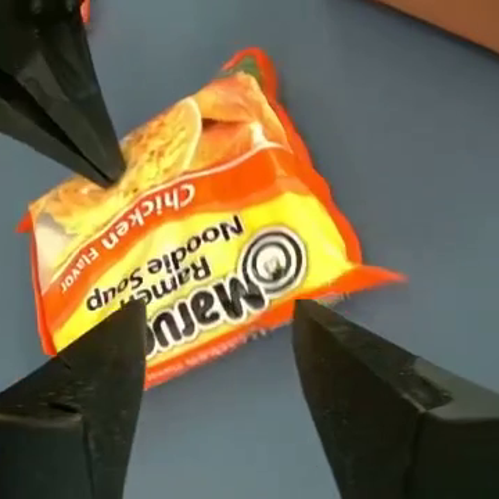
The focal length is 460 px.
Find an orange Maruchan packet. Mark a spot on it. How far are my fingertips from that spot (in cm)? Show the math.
Where the fingertips would meet: pixel (230, 324), depth ≈ 10.9 cm
Orange Maruchan packet: pixel (215, 237), depth ≈ 15.9 cm
Forward = object depth - fingertip depth = 15.9 - 10.9 = 5.0 cm
Right of the fingertips ≈ 0.0 cm
Down from the fingertips ≈ -2.2 cm
Distance = √(forward² + right² + down²) = √(5.0² + 0.0² + (-2.2)²) = 5.5 cm
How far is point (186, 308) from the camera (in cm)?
15.7
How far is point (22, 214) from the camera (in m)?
0.269
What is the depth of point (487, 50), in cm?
16.3
